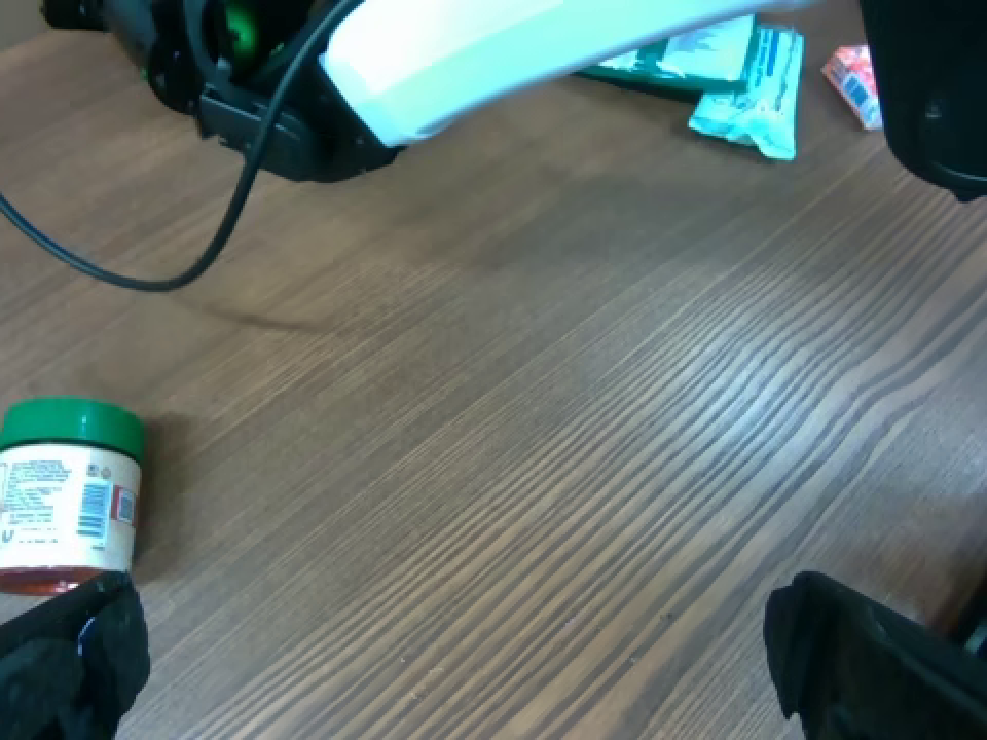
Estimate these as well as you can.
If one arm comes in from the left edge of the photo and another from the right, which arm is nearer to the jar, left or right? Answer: left
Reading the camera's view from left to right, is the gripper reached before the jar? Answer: no
